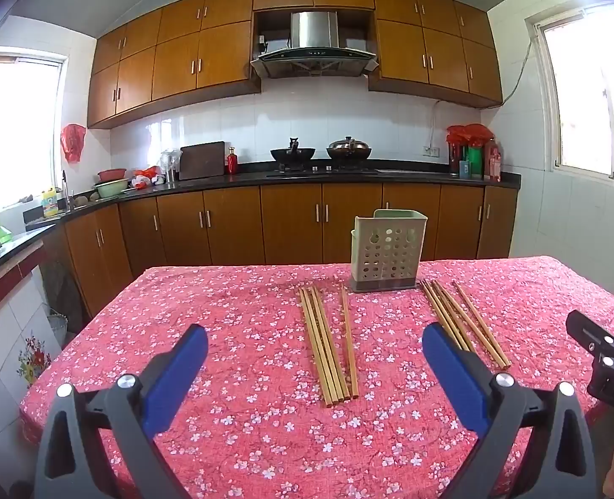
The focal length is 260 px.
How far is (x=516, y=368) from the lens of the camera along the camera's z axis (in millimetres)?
237

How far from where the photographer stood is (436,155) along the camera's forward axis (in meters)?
1.994

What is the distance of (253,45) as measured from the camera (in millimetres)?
1436

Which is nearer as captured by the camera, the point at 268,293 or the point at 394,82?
the point at 268,293

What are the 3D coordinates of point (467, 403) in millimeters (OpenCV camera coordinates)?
(54, 52, 64)

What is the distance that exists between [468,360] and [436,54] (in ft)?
7.260

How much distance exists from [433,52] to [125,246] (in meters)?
2.819

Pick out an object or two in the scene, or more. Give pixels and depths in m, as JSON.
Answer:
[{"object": "black counter", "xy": [360, 175], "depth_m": 1.555}, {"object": "table", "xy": [233, 317], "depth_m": 0.406}, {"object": "pale green perforated utensil holder", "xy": [386, 249], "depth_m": 0.448}]

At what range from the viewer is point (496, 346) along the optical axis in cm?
28.2

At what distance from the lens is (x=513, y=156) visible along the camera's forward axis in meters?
1.504

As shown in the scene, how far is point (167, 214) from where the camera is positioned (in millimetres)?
1613

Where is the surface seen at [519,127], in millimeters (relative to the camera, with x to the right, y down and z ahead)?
(1651, -976, 1348)

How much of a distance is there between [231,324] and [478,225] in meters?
1.868

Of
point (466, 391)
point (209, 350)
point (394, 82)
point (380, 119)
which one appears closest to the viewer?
point (466, 391)

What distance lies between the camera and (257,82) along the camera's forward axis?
168.8 cm

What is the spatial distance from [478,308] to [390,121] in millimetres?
1987

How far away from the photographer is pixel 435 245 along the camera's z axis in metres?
1.674

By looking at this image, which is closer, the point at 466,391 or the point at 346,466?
the point at 466,391
